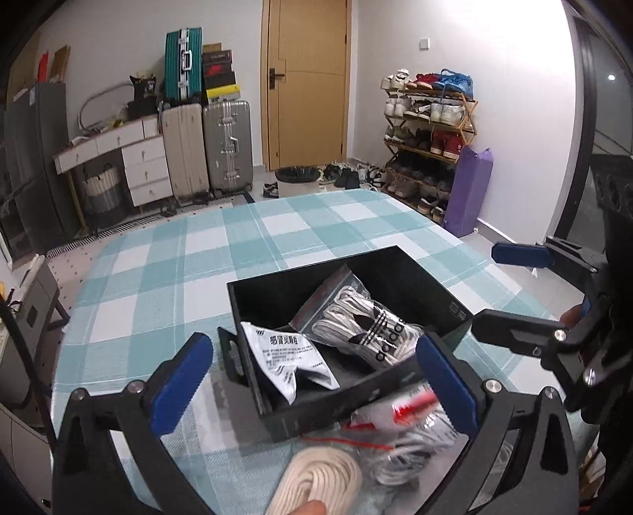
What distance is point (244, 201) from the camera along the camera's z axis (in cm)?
165.2

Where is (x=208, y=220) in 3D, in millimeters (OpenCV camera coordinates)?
(-215, -86, 453)

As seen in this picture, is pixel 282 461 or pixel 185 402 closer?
pixel 185 402

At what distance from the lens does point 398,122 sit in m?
1.60

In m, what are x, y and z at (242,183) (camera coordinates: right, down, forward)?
(-0.566, -0.621, 1.757)

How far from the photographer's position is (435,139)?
4.103ft

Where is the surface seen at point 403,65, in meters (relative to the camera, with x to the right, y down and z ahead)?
(0.729, -1.628, 1.409)

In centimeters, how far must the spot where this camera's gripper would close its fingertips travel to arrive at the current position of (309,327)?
9.5

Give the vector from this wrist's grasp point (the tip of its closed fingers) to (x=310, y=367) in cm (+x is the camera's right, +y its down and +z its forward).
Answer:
(-0.4, 5.0, 5.4)

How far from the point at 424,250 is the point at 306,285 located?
25.4cm

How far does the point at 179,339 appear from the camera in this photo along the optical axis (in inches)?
8.89

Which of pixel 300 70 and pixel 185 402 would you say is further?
pixel 300 70

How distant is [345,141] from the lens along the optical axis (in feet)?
8.03

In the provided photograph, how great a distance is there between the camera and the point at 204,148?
1.51 m

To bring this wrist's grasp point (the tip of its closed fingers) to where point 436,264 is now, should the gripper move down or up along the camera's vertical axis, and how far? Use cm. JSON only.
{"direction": "up", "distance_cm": 3.3}

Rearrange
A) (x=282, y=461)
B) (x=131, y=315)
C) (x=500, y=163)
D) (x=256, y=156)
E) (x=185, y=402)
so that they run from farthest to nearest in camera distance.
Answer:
(x=256, y=156) > (x=500, y=163) > (x=131, y=315) > (x=282, y=461) > (x=185, y=402)

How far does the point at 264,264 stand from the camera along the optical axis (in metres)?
0.34

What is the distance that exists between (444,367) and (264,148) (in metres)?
2.43

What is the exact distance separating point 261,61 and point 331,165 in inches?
47.99

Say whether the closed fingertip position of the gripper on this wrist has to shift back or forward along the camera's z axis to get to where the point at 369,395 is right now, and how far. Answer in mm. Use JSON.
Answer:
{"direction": "forward", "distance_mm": 20}

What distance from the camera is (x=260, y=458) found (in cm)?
13.8

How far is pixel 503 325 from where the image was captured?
8.8 centimetres

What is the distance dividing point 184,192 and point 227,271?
1.64 m

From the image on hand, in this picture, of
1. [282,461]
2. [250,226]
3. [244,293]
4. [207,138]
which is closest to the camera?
[282,461]

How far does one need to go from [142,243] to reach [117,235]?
4.633 ft

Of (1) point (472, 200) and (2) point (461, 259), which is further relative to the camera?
(1) point (472, 200)

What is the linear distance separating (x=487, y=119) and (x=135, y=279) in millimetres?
1780
